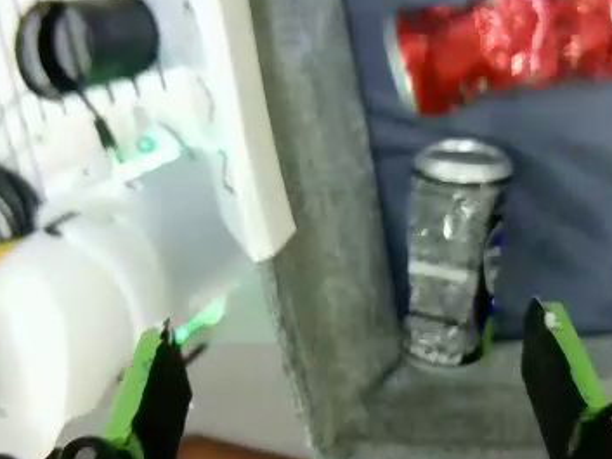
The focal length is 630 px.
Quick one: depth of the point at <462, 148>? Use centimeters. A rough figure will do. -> I'd estimate 30 centimeters.
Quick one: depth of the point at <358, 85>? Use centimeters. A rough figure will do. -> I'd estimate 33 centimeters.
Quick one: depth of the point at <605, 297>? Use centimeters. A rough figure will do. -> I'd estimate 32 centimeters.
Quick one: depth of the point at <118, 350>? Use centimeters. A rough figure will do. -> I'd estimate 39 centimeters.
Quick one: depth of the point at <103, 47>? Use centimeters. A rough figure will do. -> I'd estimate 47 centimeters.
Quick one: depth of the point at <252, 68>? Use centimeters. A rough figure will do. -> I'd estimate 27 centimeters.
